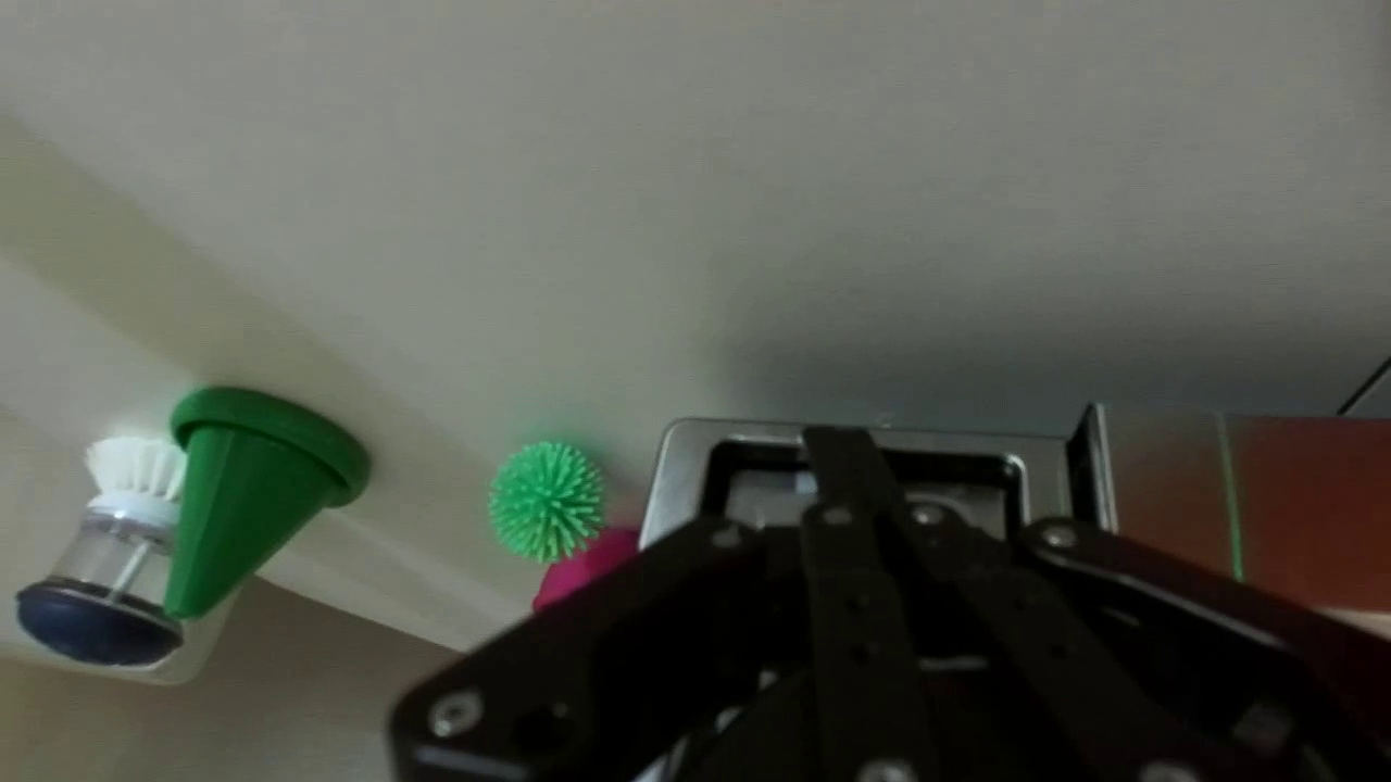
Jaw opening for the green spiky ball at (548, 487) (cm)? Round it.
4
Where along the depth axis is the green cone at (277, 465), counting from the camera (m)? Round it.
0.28
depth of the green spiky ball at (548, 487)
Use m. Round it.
0.25
